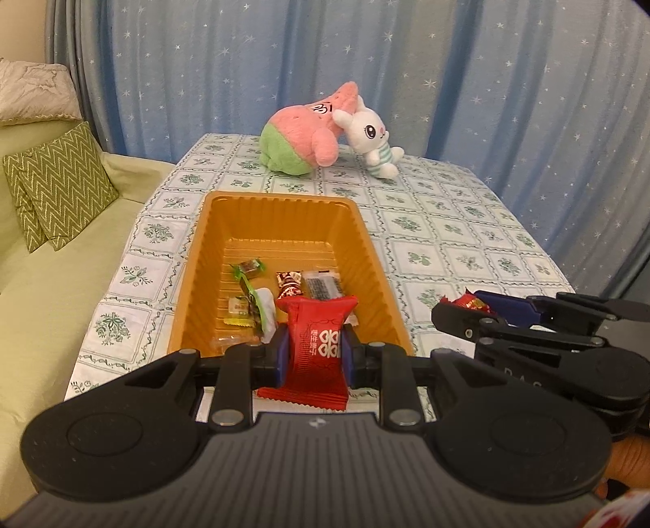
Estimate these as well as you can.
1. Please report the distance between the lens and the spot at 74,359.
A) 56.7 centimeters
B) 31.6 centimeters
A) 56.7 centimeters
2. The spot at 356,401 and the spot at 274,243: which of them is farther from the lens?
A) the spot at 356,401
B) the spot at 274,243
B) the spot at 274,243
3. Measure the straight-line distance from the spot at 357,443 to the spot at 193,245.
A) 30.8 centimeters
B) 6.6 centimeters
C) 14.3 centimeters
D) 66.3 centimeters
A) 30.8 centimeters
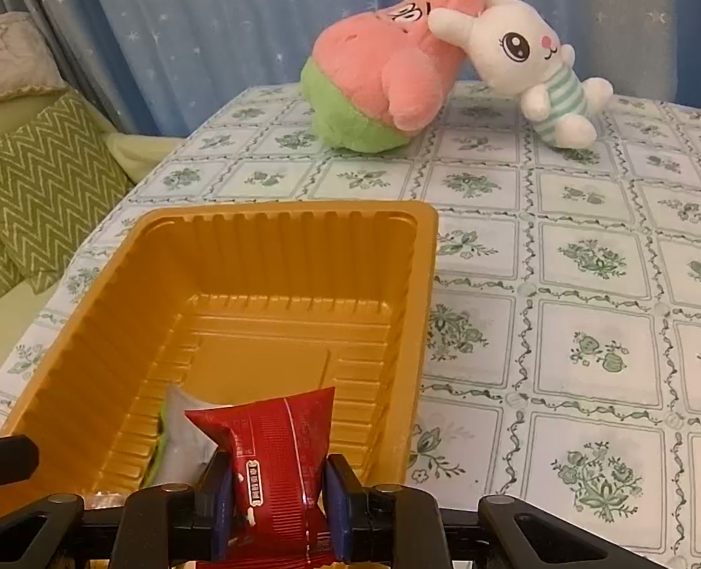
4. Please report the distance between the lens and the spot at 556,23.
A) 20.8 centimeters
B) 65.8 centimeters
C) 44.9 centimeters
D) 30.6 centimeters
B) 65.8 centimeters
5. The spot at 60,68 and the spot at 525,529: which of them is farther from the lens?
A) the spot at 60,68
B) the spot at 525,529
A) the spot at 60,68
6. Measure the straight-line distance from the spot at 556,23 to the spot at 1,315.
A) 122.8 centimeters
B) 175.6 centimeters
A) 122.8 centimeters
